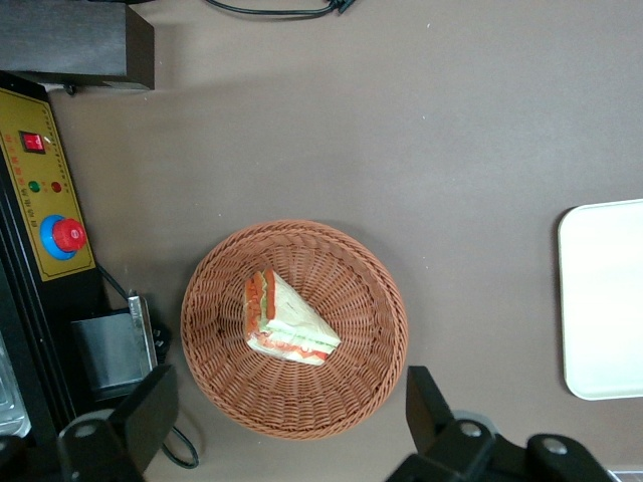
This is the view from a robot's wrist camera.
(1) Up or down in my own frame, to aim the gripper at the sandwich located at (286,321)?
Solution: down
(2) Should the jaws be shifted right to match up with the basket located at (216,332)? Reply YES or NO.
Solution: NO
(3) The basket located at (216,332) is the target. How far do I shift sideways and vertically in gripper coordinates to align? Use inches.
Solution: left by 5.4, down by 5.2
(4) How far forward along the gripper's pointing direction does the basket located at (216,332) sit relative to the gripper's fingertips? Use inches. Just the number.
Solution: 14.5
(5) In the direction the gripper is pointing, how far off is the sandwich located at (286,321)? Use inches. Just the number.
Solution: 10.1
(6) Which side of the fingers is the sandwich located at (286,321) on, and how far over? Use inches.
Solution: left by 1.1
